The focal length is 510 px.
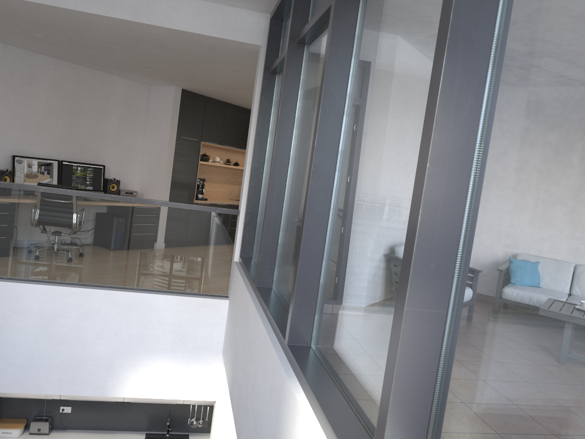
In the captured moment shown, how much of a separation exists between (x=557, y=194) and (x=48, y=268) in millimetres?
4748

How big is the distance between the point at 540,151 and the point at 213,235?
13.8 feet

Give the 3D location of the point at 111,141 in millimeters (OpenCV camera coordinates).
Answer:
(-2903, -1248, 8109)

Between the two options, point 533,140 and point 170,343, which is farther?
point 170,343

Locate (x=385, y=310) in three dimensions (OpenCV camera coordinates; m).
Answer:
(0.32, 0.31, 1.74)

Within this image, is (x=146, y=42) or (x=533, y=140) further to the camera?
(x=146, y=42)

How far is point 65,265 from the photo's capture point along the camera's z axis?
481 cm

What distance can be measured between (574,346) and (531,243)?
0.75ft

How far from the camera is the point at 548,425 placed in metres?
0.96

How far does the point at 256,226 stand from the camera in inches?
195

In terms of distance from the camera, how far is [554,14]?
1072 mm

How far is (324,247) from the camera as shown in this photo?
8.36 feet

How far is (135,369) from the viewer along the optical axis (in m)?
4.94

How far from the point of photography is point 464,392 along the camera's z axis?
4.04ft

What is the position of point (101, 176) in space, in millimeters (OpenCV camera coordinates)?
(-2961, -670, 7873)

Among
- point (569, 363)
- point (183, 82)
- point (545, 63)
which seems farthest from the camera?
point (183, 82)

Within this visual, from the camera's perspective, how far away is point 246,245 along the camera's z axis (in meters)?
4.97

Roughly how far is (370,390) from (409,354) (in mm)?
514

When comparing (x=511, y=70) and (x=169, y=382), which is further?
(x=169, y=382)

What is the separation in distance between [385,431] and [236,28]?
4.24m

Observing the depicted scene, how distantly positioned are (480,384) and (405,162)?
0.80 metres

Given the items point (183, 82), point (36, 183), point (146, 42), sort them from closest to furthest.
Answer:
point (146, 42), point (36, 183), point (183, 82)

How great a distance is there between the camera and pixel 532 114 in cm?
111
